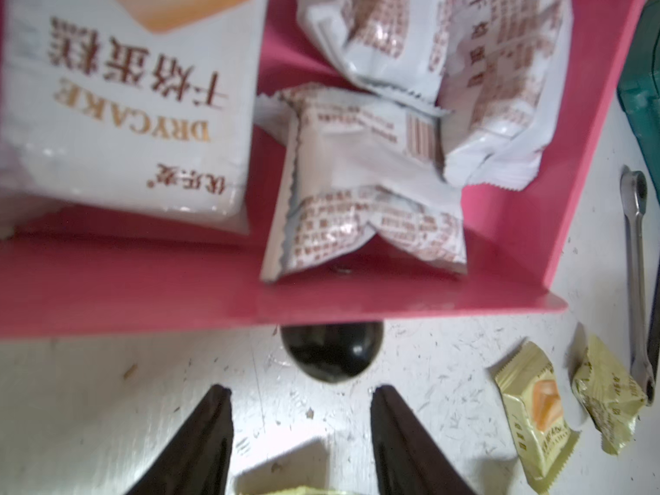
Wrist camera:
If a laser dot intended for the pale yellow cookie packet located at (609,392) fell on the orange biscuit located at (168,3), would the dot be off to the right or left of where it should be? left
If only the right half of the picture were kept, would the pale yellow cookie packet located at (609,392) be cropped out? no
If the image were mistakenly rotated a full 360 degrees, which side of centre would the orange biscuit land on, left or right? left
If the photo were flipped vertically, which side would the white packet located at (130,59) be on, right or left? left
